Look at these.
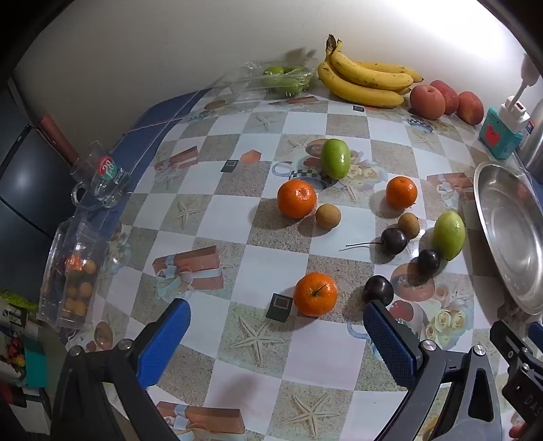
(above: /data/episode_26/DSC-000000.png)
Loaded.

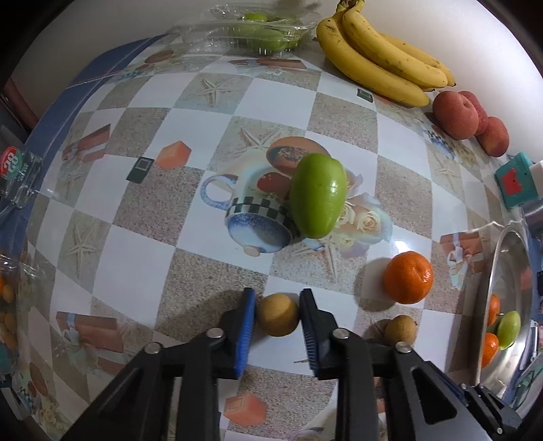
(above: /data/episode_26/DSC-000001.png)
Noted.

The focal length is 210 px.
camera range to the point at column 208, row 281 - 129 mm.
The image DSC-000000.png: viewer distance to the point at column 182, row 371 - 171 mm.
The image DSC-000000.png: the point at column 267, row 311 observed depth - 186 mm.
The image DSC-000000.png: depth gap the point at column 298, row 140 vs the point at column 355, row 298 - 102 mm.
